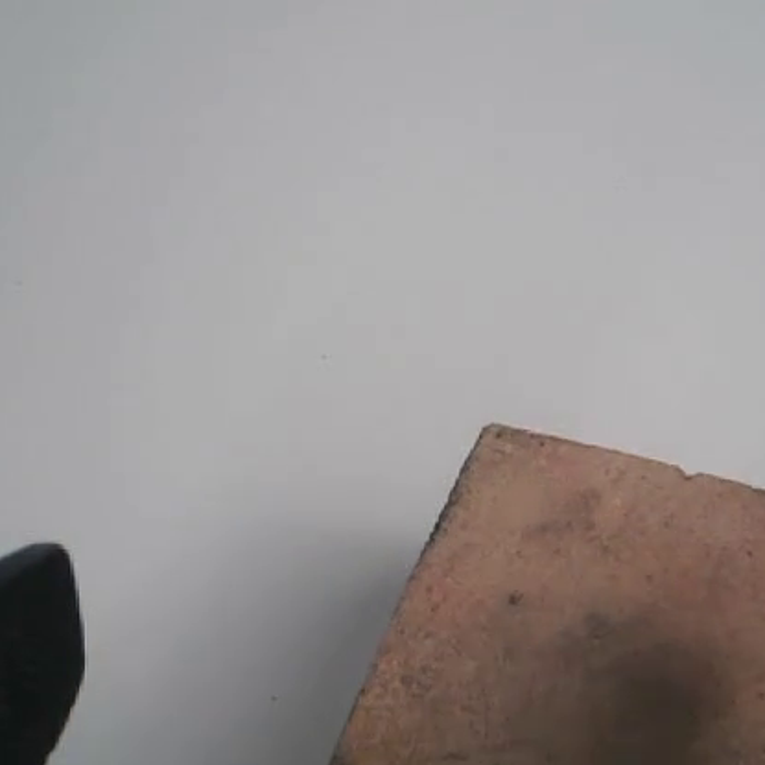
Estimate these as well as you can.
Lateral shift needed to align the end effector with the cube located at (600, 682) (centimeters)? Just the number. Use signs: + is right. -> 2.4
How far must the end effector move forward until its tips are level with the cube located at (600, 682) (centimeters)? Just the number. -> 1.6
